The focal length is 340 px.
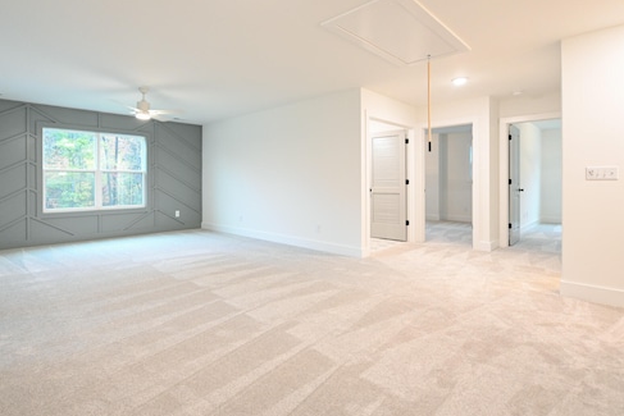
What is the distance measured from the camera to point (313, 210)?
561cm

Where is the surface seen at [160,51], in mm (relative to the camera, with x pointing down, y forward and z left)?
(-1654, 3293, 1603)

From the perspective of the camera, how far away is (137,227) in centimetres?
682

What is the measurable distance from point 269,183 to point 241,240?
1198 millimetres

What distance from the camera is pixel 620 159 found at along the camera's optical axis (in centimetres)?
322

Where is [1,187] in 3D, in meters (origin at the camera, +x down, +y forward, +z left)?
(-0.34, 5.11, 5.23)

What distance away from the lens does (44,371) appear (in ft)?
6.13

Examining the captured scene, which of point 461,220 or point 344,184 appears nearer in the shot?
point 344,184

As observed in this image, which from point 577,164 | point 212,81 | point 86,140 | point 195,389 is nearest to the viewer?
point 195,389

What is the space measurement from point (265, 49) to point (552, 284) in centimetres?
389

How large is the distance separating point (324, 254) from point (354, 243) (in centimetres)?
48

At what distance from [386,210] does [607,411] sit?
4968mm

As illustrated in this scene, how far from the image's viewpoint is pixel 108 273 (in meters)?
3.90

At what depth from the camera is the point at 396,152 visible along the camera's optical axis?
6500 millimetres

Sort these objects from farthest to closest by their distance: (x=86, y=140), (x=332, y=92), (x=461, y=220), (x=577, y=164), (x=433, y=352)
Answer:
(x=461, y=220), (x=86, y=140), (x=332, y=92), (x=577, y=164), (x=433, y=352)

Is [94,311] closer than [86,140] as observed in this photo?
Yes

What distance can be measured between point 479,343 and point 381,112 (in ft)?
12.4

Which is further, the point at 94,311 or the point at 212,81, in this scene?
the point at 212,81

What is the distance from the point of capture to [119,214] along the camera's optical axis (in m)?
6.55

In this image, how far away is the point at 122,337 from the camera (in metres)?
2.33

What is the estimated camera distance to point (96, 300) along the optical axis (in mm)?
3015

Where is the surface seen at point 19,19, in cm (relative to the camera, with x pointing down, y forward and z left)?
(-158, 248, 246)

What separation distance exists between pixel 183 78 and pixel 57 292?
114 inches
